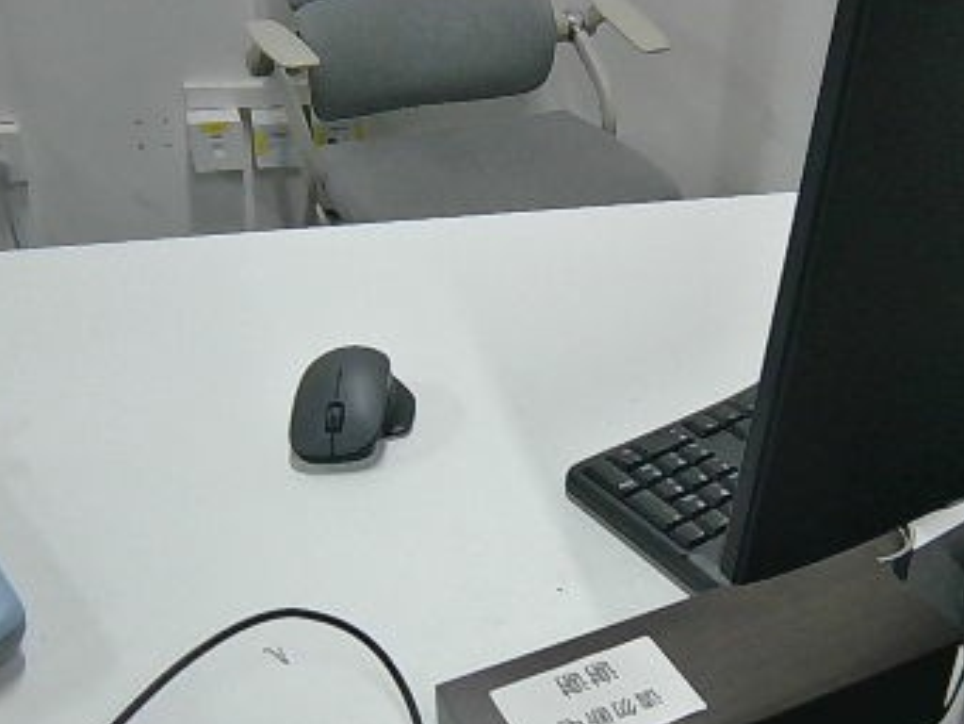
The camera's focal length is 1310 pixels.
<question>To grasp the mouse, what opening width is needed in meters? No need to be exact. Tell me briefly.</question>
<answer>0.07m, roughly.</answer>
